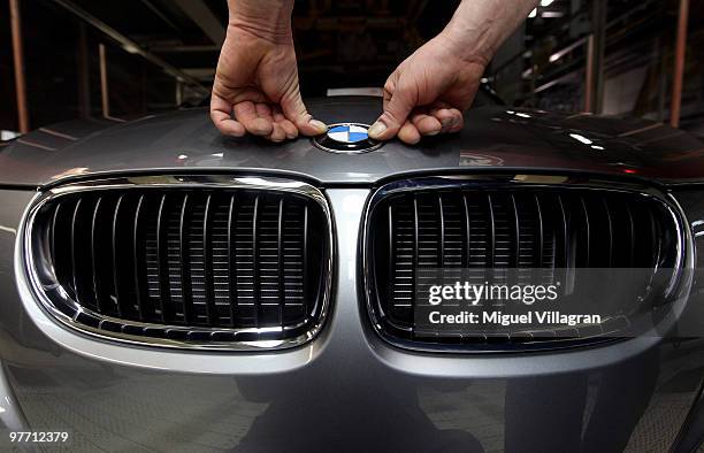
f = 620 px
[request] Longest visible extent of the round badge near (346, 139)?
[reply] 7.9 cm
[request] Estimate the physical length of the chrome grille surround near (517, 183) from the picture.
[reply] 34.9 cm
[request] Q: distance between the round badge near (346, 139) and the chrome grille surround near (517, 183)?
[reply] 19.4 cm
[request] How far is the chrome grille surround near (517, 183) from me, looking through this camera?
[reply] 65.5 cm
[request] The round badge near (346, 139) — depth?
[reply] 70.5 cm
